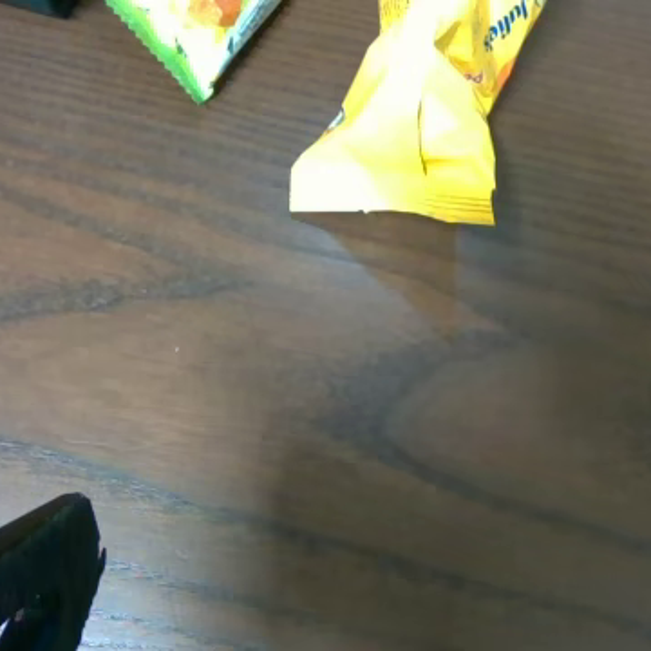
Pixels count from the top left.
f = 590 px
Quick one: tapping the Apollo packet at (194, 33) to move it farther from the yellow packet at (400, 156). right or left side, as seen in the image?

right

Reading the picture as a north-up map, is the Apollo packet at (194, 33) further north than the yellow packet at (400, 156)?

yes

To swap the yellow packet at (400, 156) and the Apollo packet at (194, 33), which way should someone at the camera slide the yellow packet at (400, 156), left or right?

left

